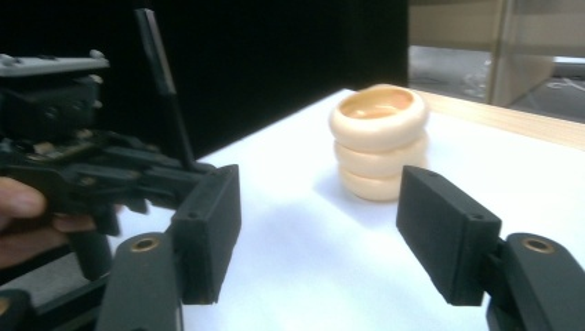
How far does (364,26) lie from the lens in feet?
3.679

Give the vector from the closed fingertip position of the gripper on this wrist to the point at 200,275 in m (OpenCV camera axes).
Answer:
(-0.030, 0.020, -0.041)

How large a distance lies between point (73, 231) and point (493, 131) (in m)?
0.464

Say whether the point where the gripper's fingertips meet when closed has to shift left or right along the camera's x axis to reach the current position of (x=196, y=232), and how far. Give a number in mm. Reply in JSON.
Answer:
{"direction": "left", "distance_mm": 31}

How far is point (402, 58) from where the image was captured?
131.8 centimetres

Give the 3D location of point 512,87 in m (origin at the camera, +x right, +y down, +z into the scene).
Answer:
(1.159, -0.409, 1.563)

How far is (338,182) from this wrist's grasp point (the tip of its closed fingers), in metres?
0.271

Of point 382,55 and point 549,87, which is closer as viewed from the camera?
point 382,55

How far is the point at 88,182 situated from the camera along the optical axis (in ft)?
0.556

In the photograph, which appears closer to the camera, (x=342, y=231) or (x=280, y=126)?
(x=342, y=231)

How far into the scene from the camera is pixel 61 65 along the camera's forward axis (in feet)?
0.620

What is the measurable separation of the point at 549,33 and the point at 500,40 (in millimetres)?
180

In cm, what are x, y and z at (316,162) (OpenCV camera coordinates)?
(3.5, -0.5, 42.8)

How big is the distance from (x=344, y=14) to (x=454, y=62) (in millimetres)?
1664

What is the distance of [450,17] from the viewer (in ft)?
5.136

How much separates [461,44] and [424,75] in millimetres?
739

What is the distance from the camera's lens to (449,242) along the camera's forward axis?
0.076m

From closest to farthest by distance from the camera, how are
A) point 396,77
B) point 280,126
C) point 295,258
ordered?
point 295,258
point 280,126
point 396,77

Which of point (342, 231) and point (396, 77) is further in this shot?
point (396, 77)

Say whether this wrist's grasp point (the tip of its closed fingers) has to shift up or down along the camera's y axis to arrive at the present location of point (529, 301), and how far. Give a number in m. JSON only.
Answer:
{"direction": "down", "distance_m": 0.018}

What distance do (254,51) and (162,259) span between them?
35.10 inches

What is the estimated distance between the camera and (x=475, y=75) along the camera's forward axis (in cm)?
207.4

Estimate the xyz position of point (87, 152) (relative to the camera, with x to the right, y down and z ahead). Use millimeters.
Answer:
(-137, -9, 199)

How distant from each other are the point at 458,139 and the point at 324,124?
8.12 inches

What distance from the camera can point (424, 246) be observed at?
0.088 metres

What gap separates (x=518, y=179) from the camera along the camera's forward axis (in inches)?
12.30

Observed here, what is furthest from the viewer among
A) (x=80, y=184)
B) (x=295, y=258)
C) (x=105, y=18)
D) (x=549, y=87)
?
(x=549, y=87)
